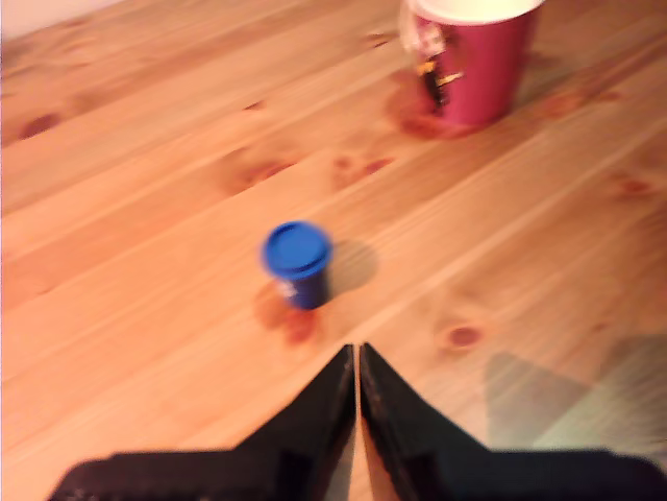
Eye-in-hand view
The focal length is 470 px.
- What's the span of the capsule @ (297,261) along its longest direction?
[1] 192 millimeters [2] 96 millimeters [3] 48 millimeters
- [3]
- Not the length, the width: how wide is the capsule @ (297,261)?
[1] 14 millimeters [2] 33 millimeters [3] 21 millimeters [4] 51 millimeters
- [2]
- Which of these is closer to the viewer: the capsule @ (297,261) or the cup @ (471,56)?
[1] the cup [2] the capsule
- [2]
